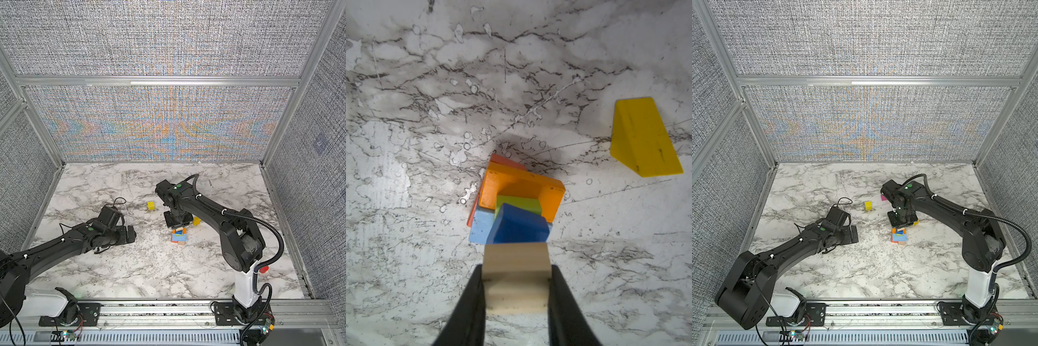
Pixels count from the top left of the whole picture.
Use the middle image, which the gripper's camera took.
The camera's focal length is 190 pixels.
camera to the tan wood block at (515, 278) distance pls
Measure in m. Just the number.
0.083
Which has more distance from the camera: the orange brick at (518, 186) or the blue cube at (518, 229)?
orange brick
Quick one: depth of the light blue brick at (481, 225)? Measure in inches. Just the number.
5.6
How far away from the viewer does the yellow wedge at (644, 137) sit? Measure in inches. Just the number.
5.3
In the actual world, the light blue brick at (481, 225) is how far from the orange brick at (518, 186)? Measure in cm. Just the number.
4.0
